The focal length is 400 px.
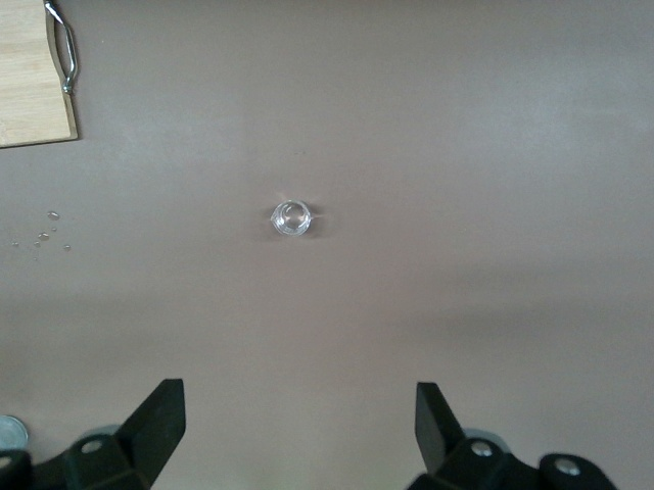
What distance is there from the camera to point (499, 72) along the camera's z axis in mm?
545

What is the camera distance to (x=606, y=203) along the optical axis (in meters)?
0.573

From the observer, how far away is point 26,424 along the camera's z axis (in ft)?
2.068

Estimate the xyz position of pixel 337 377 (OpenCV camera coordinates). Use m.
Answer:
(0.013, 0.204, 0.617)

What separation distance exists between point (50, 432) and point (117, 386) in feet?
0.457

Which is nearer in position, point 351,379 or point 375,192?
point 375,192

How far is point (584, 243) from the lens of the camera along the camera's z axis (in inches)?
22.93

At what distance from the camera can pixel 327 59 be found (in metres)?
0.542

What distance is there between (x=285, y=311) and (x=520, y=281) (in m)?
0.357

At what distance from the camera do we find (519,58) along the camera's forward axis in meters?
0.541

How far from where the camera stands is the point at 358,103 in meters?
0.551

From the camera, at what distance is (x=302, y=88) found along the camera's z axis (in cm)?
54.8

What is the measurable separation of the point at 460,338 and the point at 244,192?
1.288ft

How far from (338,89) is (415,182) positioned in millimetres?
169

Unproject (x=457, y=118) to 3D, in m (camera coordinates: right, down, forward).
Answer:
(0.180, -0.180, 0.554)
